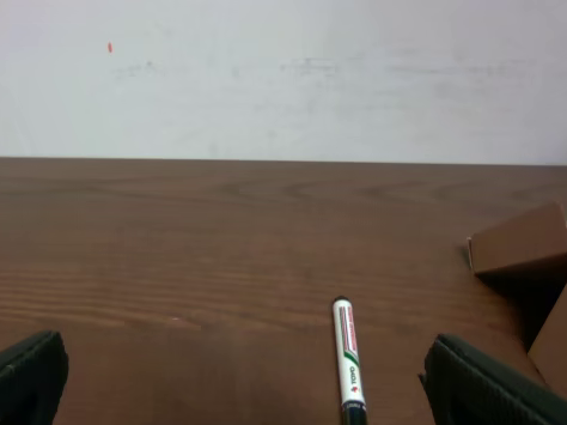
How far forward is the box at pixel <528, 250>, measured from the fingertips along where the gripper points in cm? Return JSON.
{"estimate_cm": 18.7}
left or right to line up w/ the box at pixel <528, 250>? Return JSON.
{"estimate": "right"}
